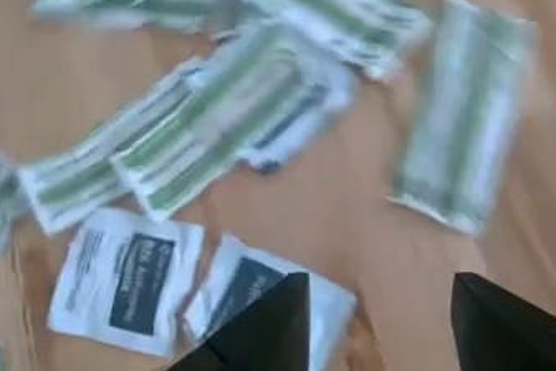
Query: Does the green-striped packet at (x=447, y=178) exceed the width that fits between gripper fingers opened to 20 millimeters? Yes or no?
Result: yes
Query: The white-and-green strip packet at (x=255, y=78) doesn't move. Which way, right or left, does the green-striped packet at (x=447, y=178) need to travel in the image to reach it?
Result: left
Query: Is the white-and-green strip packet at (x=255, y=78) down or up from the green-striped packet at (x=447, y=178) as it appears in the image?
Result: up
